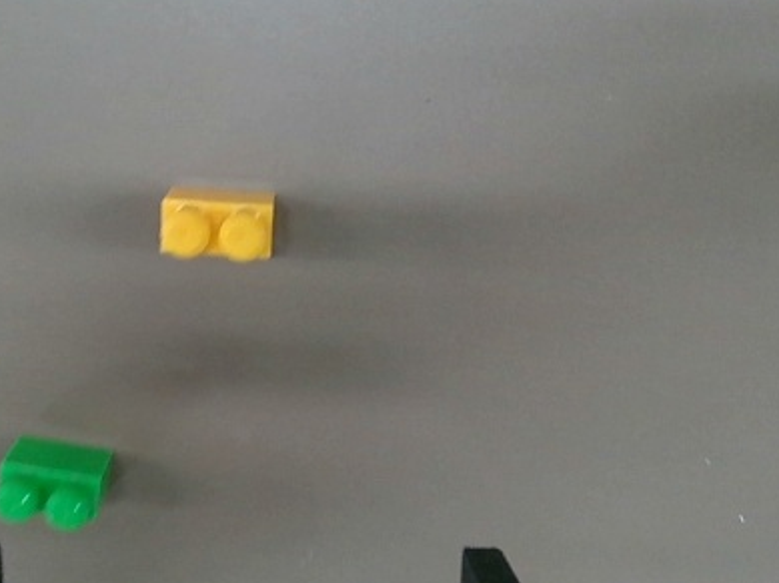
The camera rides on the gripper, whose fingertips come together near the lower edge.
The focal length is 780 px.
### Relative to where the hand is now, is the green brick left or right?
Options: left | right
left

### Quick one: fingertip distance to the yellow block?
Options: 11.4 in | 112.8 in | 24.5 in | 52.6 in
11.4 in

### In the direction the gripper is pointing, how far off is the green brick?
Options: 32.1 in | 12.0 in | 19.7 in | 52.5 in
12.0 in

